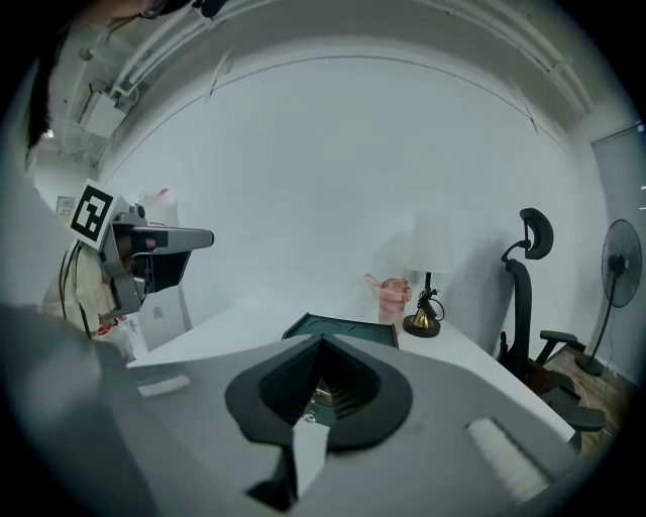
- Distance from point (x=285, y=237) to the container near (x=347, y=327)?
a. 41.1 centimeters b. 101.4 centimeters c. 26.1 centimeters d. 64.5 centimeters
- a. 41.1 centimeters
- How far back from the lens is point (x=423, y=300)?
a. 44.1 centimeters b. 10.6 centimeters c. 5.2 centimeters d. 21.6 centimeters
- a. 44.1 centimeters
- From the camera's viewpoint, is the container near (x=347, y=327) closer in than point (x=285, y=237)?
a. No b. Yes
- b. Yes
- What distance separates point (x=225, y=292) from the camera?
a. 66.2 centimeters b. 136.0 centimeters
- a. 66.2 centimeters
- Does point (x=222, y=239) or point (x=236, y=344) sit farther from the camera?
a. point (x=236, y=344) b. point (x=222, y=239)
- b. point (x=222, y=239)
